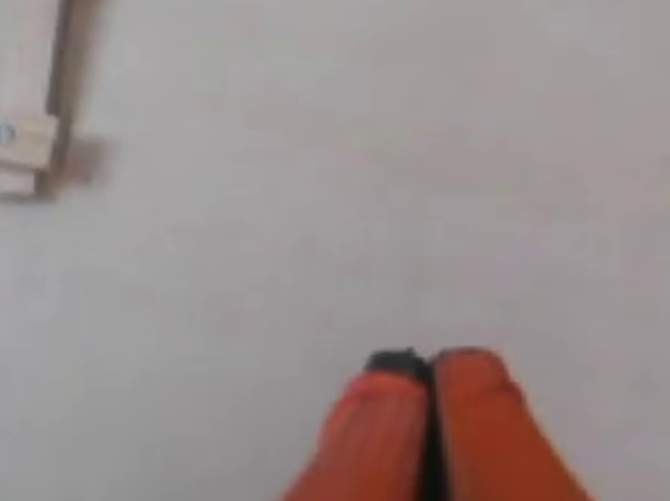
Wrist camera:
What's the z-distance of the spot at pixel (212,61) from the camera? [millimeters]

~406 millimeters

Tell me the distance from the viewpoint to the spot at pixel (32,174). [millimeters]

~402 millimeters

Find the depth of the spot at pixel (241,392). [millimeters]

~369 millimeters

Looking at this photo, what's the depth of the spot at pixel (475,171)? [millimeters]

~377 millimeters

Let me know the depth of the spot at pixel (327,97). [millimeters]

~394 millimeters

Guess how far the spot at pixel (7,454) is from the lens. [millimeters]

~376 millimeters

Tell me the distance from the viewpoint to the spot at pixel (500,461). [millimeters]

~93 millimeters

